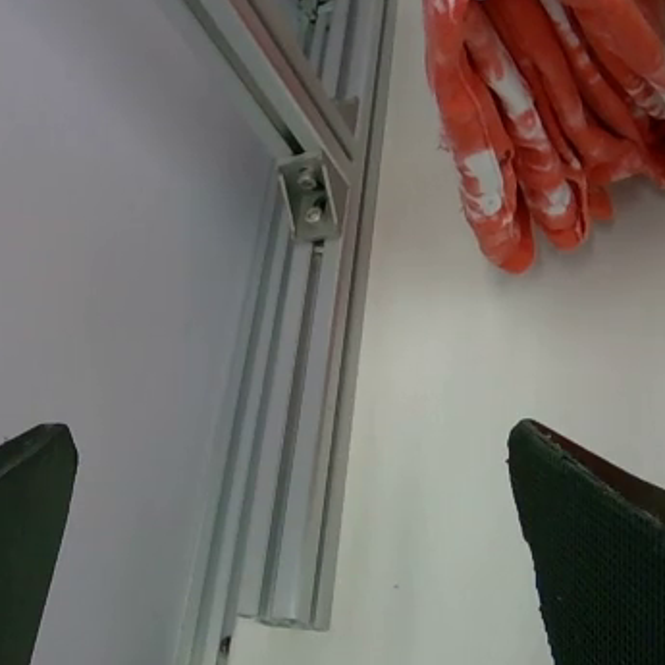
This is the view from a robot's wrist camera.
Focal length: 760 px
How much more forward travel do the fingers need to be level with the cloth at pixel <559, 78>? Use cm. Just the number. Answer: 20.6
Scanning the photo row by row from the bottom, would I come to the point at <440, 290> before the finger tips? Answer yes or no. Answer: No
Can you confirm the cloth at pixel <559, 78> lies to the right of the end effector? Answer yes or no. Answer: Yes
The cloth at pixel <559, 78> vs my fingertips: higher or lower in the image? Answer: Higher
